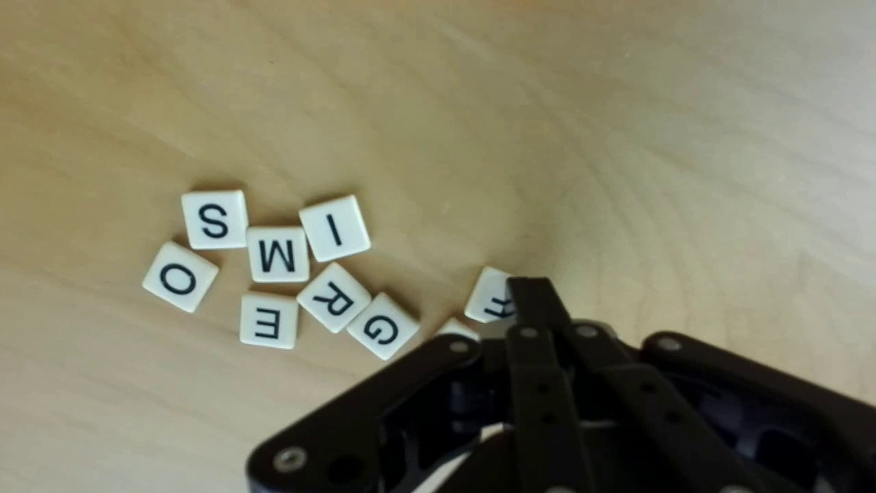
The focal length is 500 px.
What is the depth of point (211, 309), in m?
0.175
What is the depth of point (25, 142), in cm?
15.6
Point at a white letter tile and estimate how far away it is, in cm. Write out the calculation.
Pixel: (487, 302)
Edge pixels: (484, 323), (505, 272)
Size in the image = √((505 - 484)² + (323 - 272)²) = 55 px
Actual size ≈ 1.9 cm
Distance = focal length × actual size / size in the image = 500 × 1.9 / 55 = 17.3 cm
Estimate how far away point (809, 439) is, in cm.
9.6
